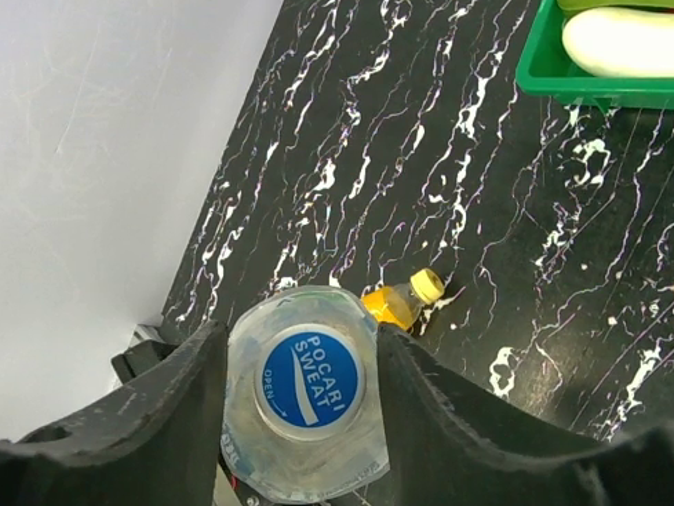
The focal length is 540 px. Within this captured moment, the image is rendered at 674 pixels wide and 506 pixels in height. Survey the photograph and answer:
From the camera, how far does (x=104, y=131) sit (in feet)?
2.45

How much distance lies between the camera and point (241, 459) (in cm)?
16.4

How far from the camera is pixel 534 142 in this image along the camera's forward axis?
503mm

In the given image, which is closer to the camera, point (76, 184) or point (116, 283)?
point (76, 184)

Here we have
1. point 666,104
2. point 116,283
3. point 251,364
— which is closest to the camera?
point 251,364

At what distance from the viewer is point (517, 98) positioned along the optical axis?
0.52 meters

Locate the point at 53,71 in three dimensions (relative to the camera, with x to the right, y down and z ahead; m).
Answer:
(-0.366, -0.235, 0.680)

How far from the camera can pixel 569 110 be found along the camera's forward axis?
0.49 metres

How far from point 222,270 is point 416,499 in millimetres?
693

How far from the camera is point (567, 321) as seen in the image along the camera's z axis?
0.45 meters

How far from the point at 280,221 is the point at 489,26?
0.33m

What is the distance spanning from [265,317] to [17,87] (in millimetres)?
663

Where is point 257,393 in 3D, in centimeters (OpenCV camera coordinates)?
(-2.2, 3.9, 14.9)

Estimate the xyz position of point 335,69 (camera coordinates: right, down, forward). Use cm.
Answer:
(-0.3, -23.7, 70.3)

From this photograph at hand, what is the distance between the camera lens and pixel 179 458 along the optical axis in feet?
0.30

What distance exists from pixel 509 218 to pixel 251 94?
47.5 cm

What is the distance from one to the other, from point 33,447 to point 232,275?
0.69 m

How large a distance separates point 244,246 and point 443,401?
2.210ft

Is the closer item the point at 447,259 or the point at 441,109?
the point at 447,259

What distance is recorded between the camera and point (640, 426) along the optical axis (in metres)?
0.40

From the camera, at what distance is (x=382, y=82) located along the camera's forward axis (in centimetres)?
64.4

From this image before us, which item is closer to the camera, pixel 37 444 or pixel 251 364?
pixel 37 444

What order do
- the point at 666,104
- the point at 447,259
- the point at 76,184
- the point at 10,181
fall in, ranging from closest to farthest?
the point at 666,104, the point at 447,259, the point at 10,181, the point at 76,184
